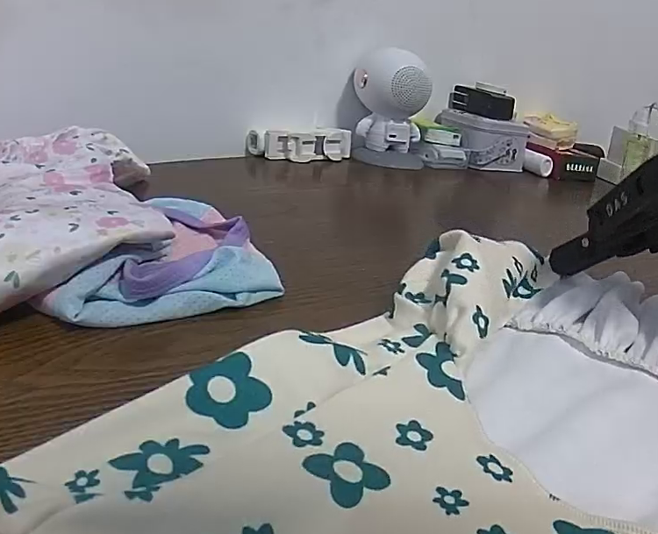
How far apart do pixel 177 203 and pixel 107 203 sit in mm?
92

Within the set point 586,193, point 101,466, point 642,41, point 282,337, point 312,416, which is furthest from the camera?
point 642,41

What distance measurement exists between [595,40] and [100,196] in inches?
34.93

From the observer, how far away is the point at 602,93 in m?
1.004

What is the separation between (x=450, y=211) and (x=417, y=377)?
1.103 feet

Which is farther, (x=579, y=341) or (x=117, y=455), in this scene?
(x=579, y=341)

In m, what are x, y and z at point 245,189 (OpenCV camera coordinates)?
(-0.069, -0.067, 0.554)

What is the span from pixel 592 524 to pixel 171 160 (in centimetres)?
54.8

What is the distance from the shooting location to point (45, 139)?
0.453m

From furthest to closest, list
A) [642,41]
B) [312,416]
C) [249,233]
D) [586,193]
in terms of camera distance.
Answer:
[642,41] > [586,193] > [249,233] > [312,416]

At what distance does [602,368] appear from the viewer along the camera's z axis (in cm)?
31.9

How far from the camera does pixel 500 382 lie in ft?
0.935

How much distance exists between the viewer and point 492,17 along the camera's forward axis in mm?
821

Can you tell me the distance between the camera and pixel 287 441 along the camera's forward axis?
0.211m

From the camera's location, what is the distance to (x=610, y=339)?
1.124 ft

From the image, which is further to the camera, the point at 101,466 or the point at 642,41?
the point at 642,41

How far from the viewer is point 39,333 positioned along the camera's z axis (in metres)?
0.283

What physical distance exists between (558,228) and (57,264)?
46.4 cm

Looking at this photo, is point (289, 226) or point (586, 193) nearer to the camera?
point (289, 226)

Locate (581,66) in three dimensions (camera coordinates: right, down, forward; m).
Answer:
(0.400, -0.335, 0.952)

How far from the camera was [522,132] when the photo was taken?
0.809 metres

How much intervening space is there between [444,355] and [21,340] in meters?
0.192

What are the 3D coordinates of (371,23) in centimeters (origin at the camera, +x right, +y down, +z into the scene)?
(5.7, -28.5, 72.3)
